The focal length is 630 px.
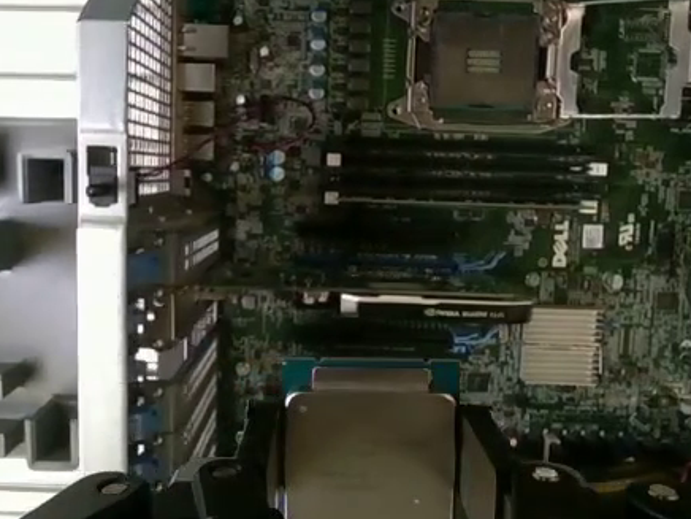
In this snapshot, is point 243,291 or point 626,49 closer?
point 243,291

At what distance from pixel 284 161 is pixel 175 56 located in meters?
0.081

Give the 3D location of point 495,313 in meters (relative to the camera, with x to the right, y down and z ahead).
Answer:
(0.069, 0.025, 0.294)

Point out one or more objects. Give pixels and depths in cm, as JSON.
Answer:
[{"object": "cpu", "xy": [366, 464], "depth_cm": 16.0}]

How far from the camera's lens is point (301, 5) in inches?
13.30

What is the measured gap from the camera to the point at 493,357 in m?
0.369

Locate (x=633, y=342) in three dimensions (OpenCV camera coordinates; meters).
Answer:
(0.166, 0.048, 0.370)

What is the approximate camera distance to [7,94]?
1.190ft

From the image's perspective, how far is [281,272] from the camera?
0.337 meters

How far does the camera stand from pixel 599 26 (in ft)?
1.130

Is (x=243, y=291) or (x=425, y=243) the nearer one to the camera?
(x=243, y=291)

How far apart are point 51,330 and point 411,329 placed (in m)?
0.218

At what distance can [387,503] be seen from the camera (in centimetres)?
16.2

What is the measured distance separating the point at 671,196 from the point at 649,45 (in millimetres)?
85

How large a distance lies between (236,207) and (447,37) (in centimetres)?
15.0

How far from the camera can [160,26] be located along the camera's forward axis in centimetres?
27.9

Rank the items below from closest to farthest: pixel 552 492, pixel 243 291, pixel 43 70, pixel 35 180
1. pixel 552 492
2. pixel 243 291
3. pixel 35 180
4. pixel 43 70

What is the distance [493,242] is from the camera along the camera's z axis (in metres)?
0.360
